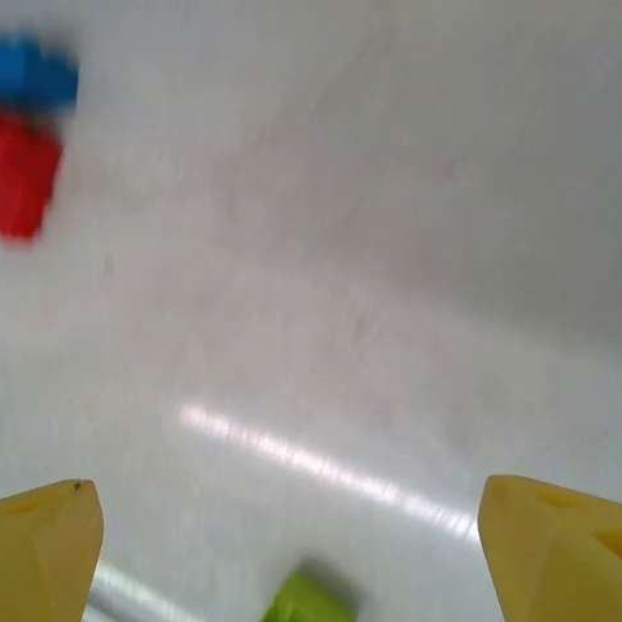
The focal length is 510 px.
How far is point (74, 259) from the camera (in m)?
0.254
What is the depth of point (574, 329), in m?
0.169
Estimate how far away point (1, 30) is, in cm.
26.7
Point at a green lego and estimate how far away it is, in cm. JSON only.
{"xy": [312, 599], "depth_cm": 19.9}
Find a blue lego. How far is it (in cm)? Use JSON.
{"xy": [1, 66], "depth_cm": 22.5}
